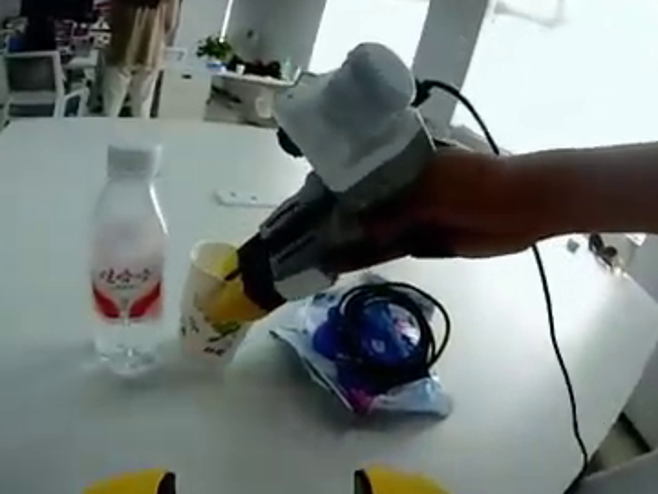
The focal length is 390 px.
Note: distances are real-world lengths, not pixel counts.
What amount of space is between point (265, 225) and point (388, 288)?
17.5 centimetres

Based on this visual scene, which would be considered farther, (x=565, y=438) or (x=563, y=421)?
(x=563, y=421)

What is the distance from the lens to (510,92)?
99.12 inches

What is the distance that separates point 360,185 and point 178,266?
0.275m

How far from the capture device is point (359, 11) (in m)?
3.788

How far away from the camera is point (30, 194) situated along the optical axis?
0.442 m

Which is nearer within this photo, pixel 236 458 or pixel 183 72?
pixel 236 458

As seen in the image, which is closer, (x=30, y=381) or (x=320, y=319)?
(x=30, y=381)

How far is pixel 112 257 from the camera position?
0.201 m

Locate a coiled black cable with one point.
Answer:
[375,348]

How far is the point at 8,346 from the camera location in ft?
0.740

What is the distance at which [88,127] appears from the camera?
0.795 metres

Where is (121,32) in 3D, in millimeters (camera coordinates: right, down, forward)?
(-1283, -1508, 2021)

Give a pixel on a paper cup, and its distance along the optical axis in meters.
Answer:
(207, 313), 0.253 meters

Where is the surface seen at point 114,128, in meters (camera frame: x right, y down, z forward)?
(-0.515, -0.314, 0.823)

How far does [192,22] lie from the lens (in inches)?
192.74

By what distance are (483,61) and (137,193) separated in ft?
10.457

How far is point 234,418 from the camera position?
0.256m

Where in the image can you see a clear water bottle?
(128, 260)

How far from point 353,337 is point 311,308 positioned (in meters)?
0.067
